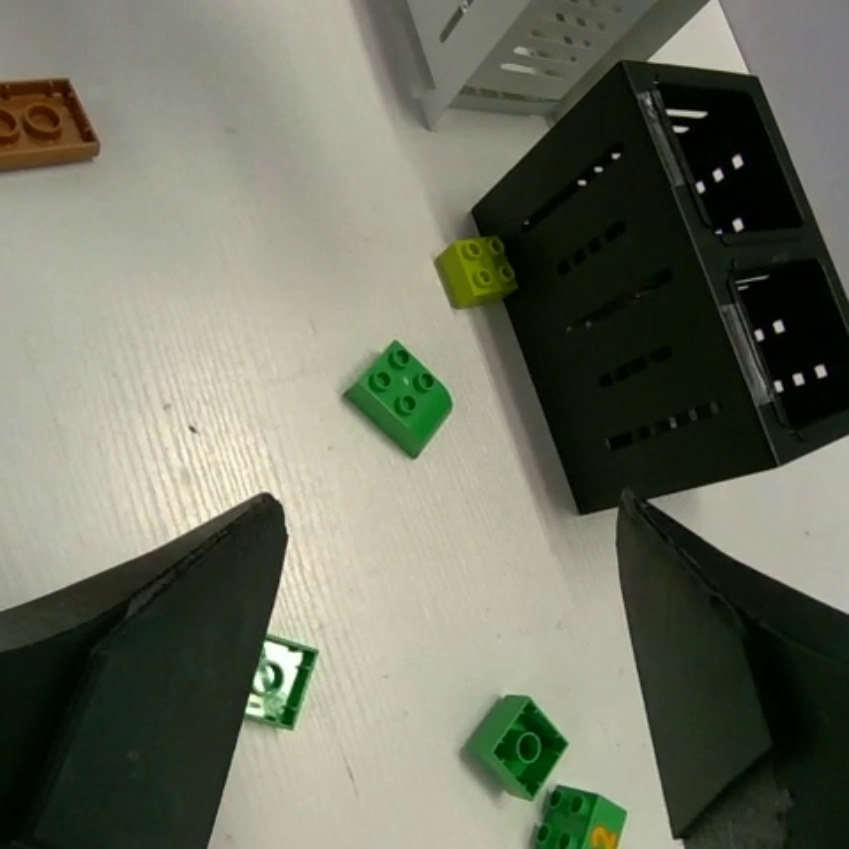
Q1. the small green lego @ (x=515, y=741), width
[A] 0.04 m [B] 0.02 m
A1. A

Q2. Work out how far the small green lego @ (x=515, y=741) is from the camera's viewpoint.
[A] 0.85 m [B] 1.41 m [C] 0.31 m [D] 0.51 m
A2. C

